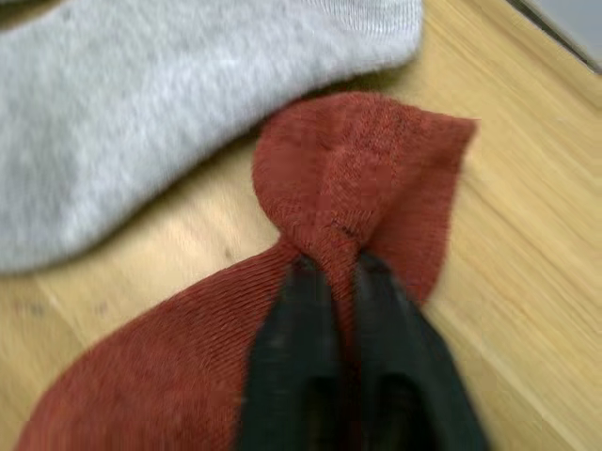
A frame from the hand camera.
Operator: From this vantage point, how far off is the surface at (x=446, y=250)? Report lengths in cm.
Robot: Its depth is about 11.5 centimeters.
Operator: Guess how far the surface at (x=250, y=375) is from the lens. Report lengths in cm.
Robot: I'd say 6.2 centimeters.
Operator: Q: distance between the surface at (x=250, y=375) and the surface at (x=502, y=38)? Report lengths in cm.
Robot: roughly 19.7 centimeters
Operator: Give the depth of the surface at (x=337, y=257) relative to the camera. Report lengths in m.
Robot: It's 0.085 meters away.
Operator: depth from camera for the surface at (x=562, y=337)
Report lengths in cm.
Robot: Somewhere near 14.0 centimeters.
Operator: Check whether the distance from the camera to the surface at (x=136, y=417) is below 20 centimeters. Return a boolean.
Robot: true
